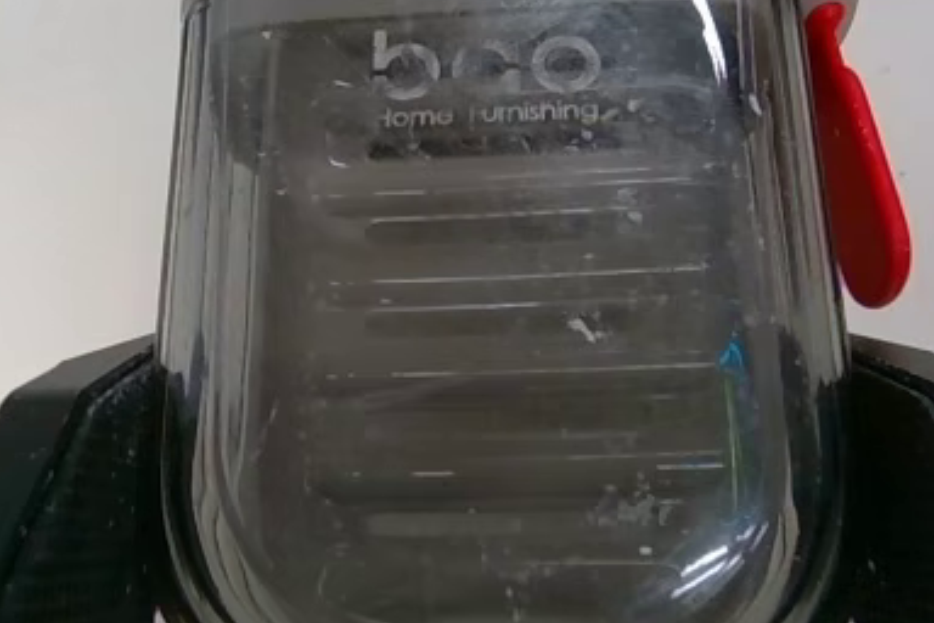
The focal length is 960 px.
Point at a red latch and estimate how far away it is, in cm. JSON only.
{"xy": [854, 181], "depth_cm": 9.6}
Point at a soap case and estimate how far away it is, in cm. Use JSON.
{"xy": [504, 436], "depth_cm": 8.2}
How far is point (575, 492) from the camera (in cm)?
8.0
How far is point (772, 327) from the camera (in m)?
0.082
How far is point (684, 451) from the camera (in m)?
0.079
